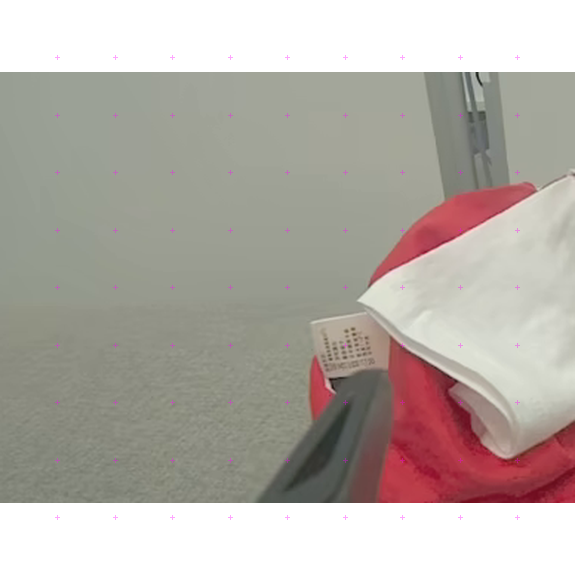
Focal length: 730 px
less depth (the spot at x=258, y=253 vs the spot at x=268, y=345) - the spot at x=268, y=345
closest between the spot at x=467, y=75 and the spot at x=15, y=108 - the spot at x=467, y=75
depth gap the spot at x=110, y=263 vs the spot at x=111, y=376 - 58.8 cm
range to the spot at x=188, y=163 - 93.8 cm
